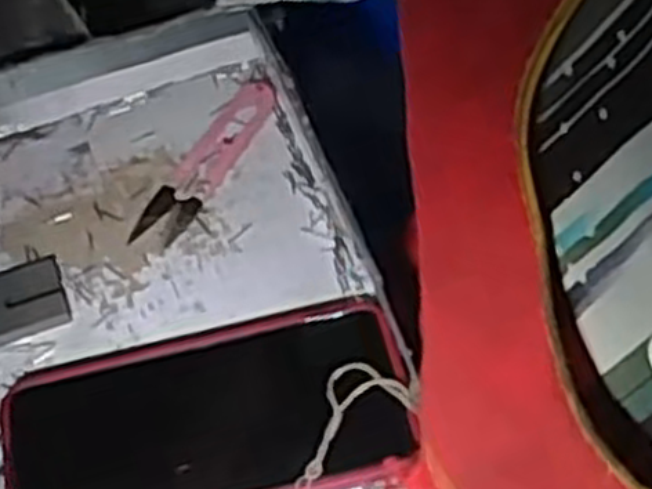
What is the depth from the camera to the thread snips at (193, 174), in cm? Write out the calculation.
Opposite edges: (261, 79), (131, 245)
True size across the view ≈ 9.9 cm
Size in the image = √((261 − 131)² + (245 − 79)²) = 211 px
Focal length ≈ 1050 px
Depth = focal length × true size / size in the image = 1050 × 9.9 / 211 = 49.3 cm
